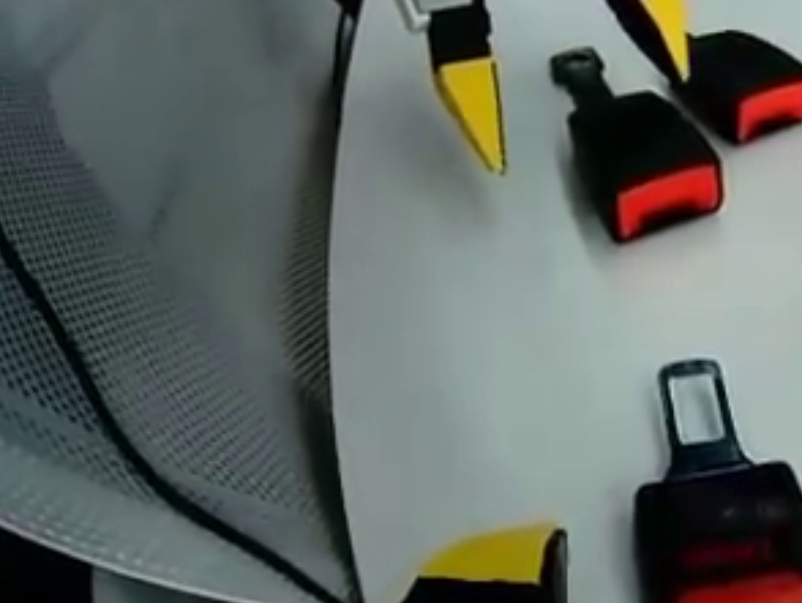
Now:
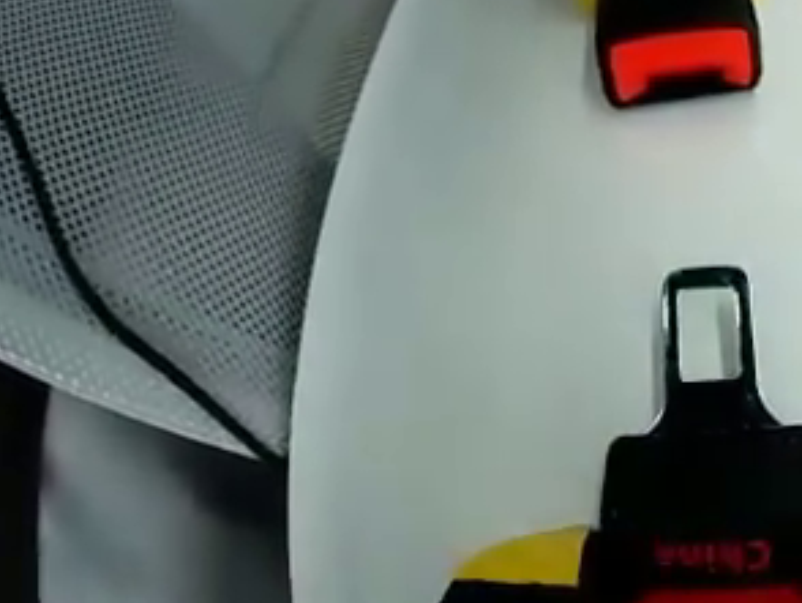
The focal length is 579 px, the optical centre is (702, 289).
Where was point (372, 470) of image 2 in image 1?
hidden
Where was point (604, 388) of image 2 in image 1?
[636, 467]
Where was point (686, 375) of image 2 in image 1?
[684, 439]
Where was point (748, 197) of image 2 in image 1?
[698, 303]
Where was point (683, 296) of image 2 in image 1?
[674, 383]
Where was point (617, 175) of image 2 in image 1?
[592, 308]
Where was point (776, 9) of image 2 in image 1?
hidden
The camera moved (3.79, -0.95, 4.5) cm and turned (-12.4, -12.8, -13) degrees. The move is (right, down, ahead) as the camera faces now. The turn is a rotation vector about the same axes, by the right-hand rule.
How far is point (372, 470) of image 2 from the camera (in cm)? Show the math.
Match in image 1: hidden, so can't triangulate
Depth ≈ 14.0 cm
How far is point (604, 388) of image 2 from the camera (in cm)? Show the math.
Match in image 1: (636, 467)
Lens distortion: small
Corrected for the turn = (636, 467) rotated by (12.4, 12.8, 13) degrees = (742, 332)
Disparity in x = 742 - 604 = 138 px
Pixels from centre = 742 - 702 = 40 px
Depth = (focal length · move right - pixels from centre · move ahead) / disparity = (579 · 3.79 - 40 · 4.5) / 138 = (2194.41 - 180) / 138 = 2014.41 / 138 = 14.6 cm
